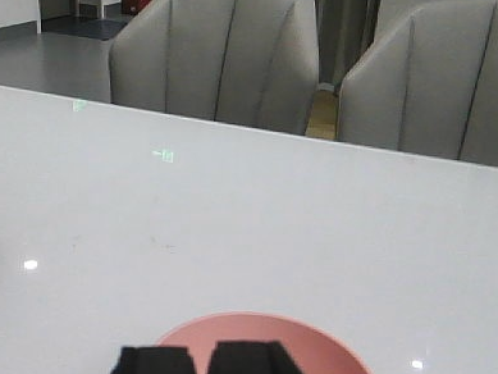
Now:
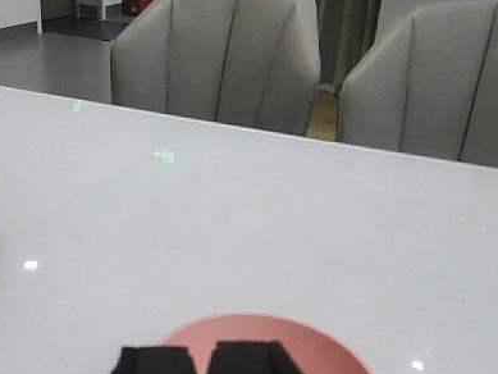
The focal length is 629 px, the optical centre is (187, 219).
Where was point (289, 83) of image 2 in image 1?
[289, 83]
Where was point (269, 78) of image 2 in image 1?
[268, 77]
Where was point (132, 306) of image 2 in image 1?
[131, 306]
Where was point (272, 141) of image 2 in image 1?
[271, 140]
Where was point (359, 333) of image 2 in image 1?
[358, 333]
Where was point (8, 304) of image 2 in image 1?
[6, 304]
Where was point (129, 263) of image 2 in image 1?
[128, 263]
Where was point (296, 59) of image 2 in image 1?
[295, 58]
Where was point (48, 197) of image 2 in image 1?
[46, 197]
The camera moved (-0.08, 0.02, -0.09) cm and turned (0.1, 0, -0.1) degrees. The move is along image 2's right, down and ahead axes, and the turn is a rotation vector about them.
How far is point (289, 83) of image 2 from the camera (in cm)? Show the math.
Same point in image 1: (289, 83)
Lens distortion: small
Without the rotation = (289, 83) rotated by (-0.1, 0, 0.1) degrees = (289, 84)
Shift in y = 84 - 83 = 1 px, too small to triangulate
Depth by eye: about 130.4 cm
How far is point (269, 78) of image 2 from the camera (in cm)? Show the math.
Same point in image 1: (268, 77)
Lens distortion: small
Without the rotation = (268, 77) rotated by (-0.1, 0, 0.1) degrees = (268, 78)
Shift in x = 268 - 269 = -1 px, too small to triangulate
Depth by eye: about 135.9 cm
